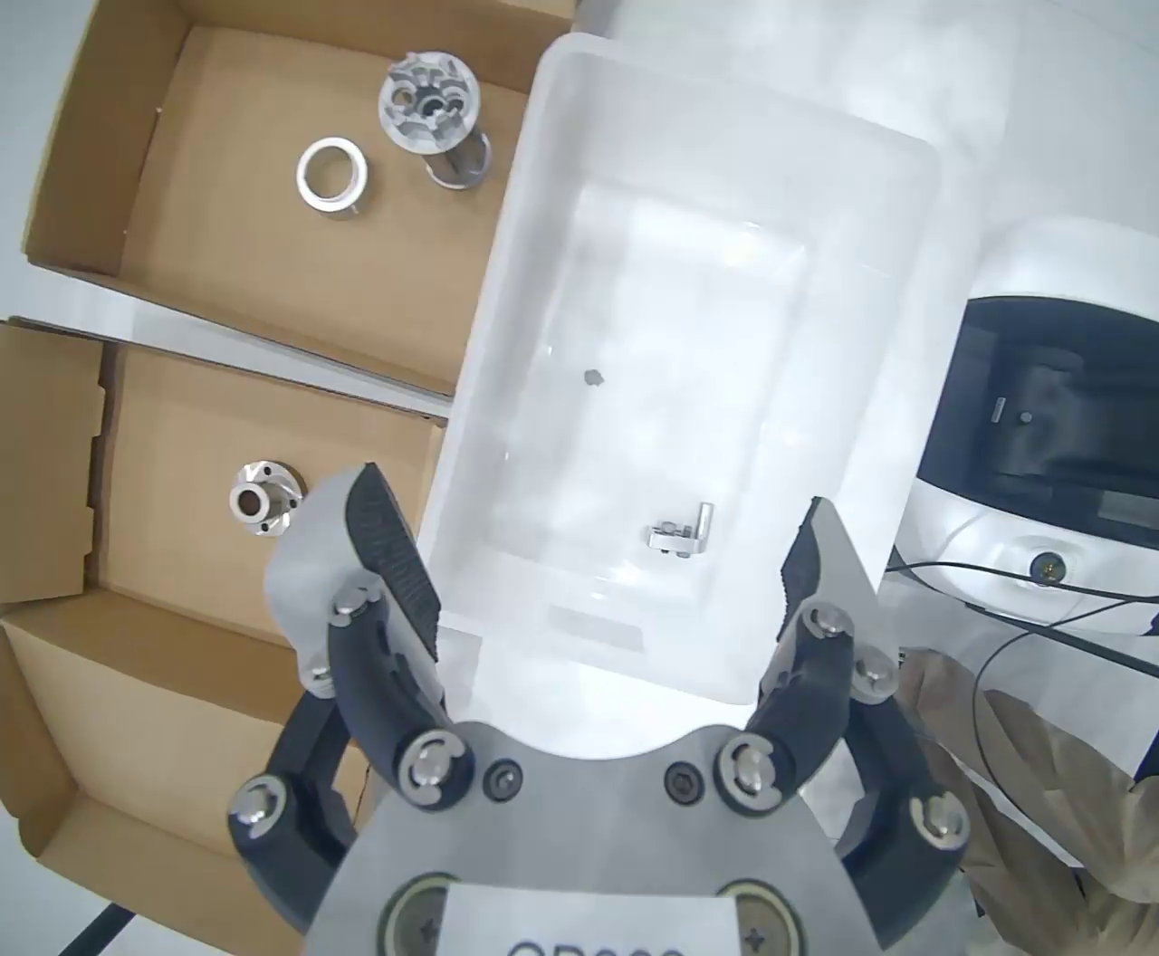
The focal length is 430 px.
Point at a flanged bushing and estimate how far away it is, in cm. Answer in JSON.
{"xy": [261, 499], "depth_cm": 31.3}
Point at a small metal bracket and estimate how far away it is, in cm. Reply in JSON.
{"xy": [682, 532], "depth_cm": 31.5}
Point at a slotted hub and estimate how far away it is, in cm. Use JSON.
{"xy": [433, 102], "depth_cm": 23.7}
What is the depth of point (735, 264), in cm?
28.8
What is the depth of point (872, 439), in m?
0.303
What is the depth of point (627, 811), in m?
0.056
